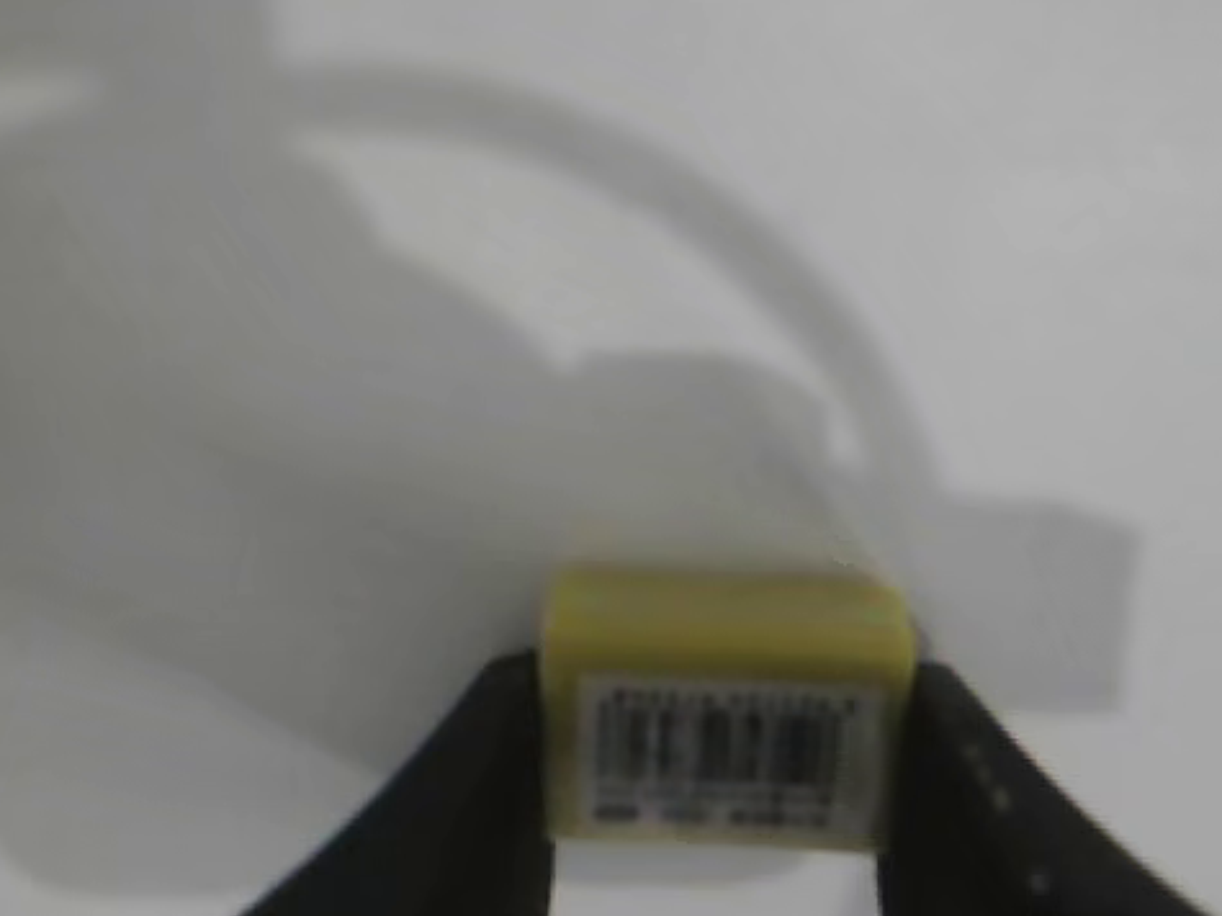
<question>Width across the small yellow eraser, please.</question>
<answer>The small yellow eraser: about 3.1cm.</answer>
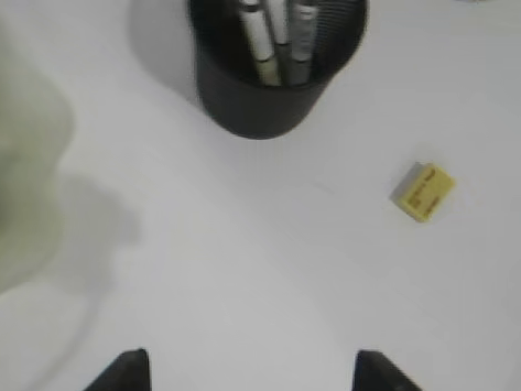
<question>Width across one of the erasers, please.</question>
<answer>The erasers: about 2.8cm.</answer>
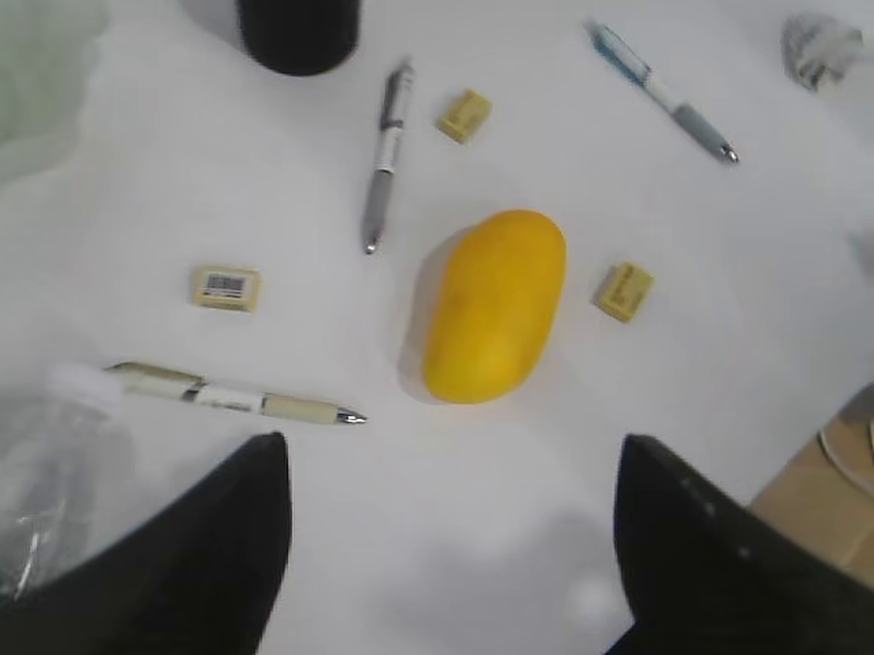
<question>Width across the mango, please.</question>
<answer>The mango: about 6.3cm.</answer>
